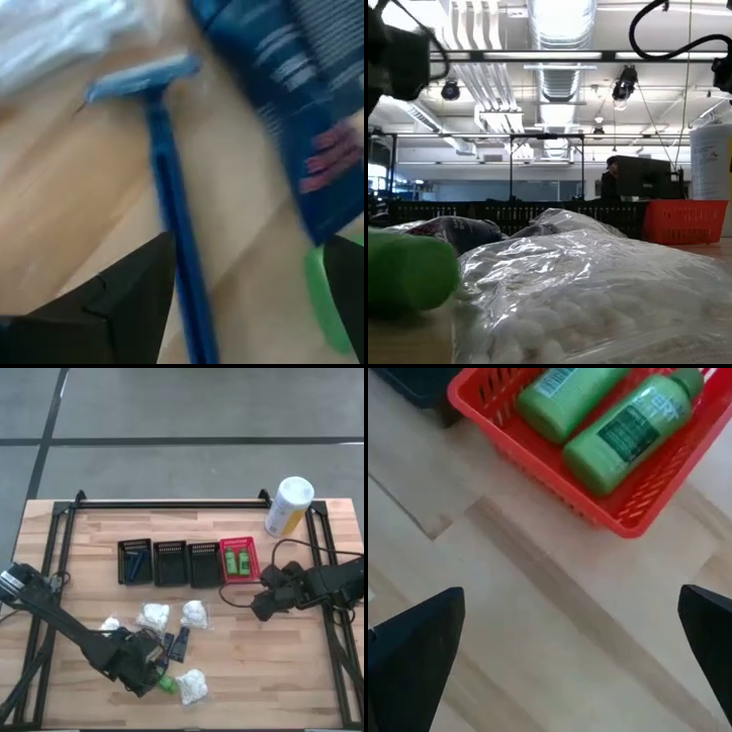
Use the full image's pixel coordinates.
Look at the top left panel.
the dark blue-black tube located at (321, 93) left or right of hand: Right
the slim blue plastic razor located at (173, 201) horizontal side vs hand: Left
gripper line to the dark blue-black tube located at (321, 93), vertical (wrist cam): Up 4.8 cm
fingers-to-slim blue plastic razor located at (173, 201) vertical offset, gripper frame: Up 1.1 cm
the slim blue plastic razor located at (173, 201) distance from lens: 11.8 cm
